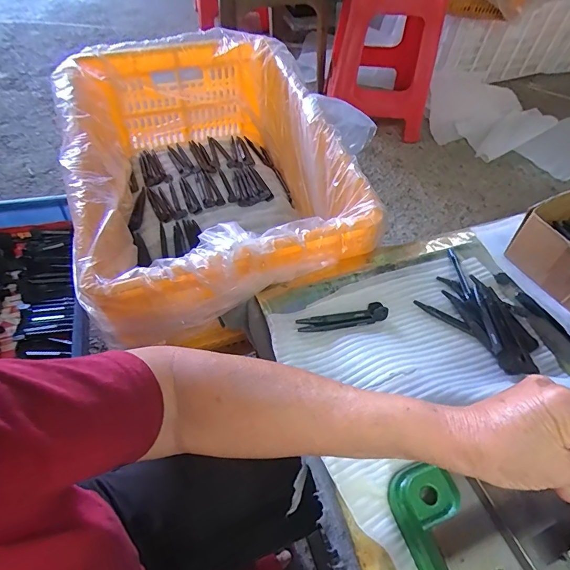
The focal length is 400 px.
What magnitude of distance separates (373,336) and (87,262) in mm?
302

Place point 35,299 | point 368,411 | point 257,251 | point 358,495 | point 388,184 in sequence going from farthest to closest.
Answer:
point 388,184
point 35,299
point 257,251
point 358,495
point 368,411

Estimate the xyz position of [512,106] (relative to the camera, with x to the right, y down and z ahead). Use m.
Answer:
(0.836, -0.655, 1.474)

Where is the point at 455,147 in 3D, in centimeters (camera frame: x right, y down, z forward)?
(60.5, -48.8, 142.6)

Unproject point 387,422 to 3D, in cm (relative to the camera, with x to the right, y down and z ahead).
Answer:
(6.6, 8.8, 25.8)

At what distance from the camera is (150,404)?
25.5 cm

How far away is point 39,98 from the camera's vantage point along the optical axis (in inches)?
52.62

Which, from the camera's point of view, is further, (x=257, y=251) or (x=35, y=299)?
(x=35, y=299)

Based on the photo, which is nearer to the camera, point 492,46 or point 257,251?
point 257,251

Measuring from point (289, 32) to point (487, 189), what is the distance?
3.250 ft

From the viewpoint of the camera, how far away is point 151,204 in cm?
69.4

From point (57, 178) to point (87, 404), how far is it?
1.202 metres

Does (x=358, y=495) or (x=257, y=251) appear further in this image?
(x=257, y=251)

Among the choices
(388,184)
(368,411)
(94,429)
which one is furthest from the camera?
(388,184)

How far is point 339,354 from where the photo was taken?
0.401m

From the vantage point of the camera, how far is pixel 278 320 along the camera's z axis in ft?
1.315

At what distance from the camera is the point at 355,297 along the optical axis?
435mm

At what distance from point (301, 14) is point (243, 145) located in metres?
1.075

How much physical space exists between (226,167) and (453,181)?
2.989 feet

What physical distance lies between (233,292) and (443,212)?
101.3cm

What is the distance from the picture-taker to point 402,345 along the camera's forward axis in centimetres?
40.9

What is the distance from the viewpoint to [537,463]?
0.745ft

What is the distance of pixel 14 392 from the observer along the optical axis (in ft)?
0.678
